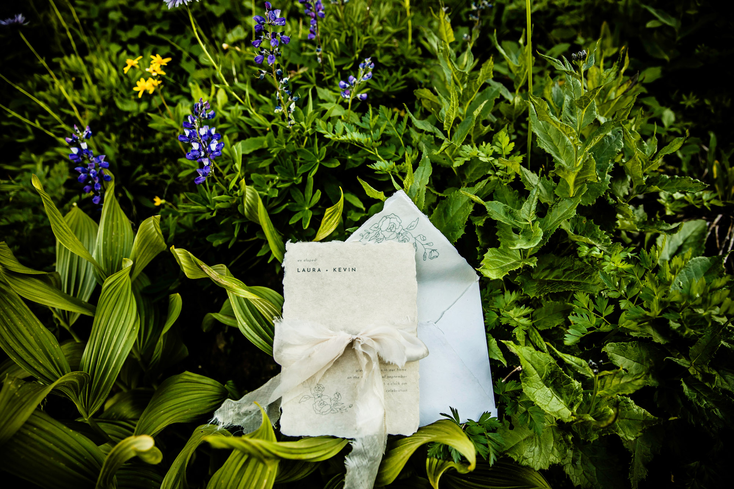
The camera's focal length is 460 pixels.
<question>Find the distance between the plant stem @ x=210, y=57 and the camera.</question>
<answer>about 521 mm</answer>
<question>Is the spot at x=630, y=22 farther from the camera than the wedding invitation card @ x=350, y=310, or is it the other way around?</question>
<answer>the spot at x=630, y=22</answer>
<question>Please report the distance between the lens and the pleated ribbed leaf @ x=109, y=336.</question>
<answer>about 438 mm</answer>
<question>Estimate the distance from the camera to the spot at x=108, y=132.</question>
<answer>about 665 mm</answer>
